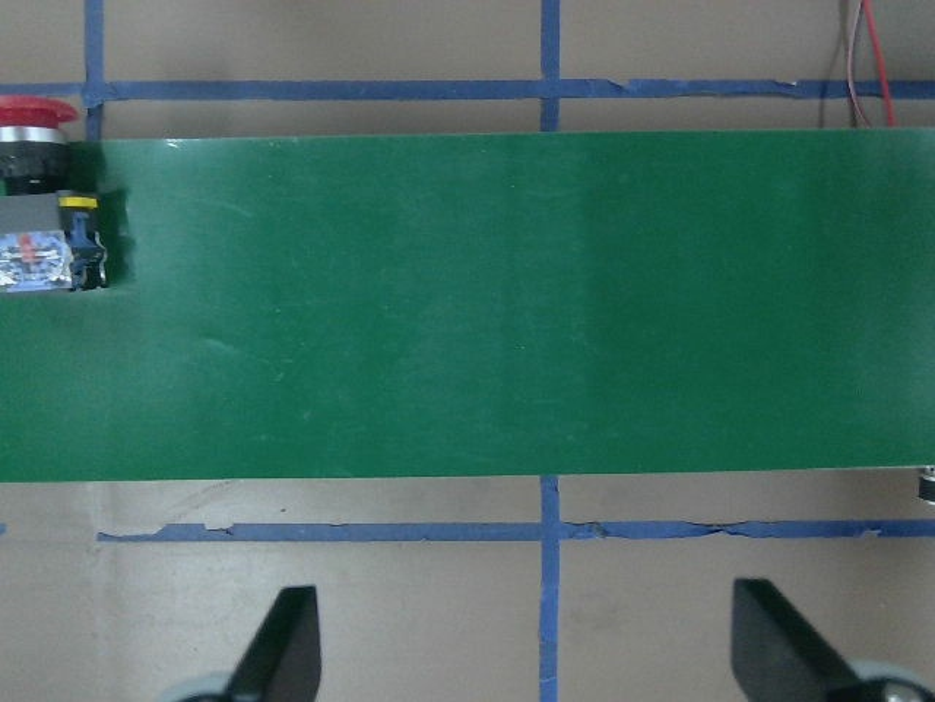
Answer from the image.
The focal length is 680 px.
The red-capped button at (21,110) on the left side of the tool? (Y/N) Y
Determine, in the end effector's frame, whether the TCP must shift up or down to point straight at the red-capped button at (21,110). up
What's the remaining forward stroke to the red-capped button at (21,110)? 15.0 centimeters
